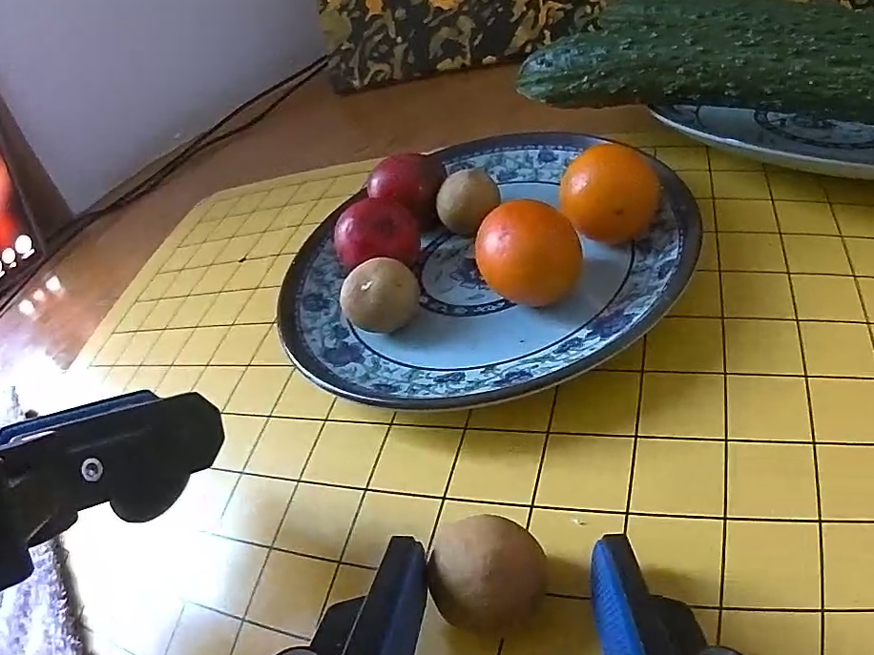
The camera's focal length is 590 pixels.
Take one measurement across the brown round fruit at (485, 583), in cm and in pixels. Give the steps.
Real size ~ 2.6 cm
Opposite edges: (478, 635), (496, 514)
Size in pixels = sqrt((496 - 478)**2 + (635 - 514)**2) = 122 px
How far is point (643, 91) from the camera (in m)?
0.204
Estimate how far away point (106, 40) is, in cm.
35.3
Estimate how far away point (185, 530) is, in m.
0.162
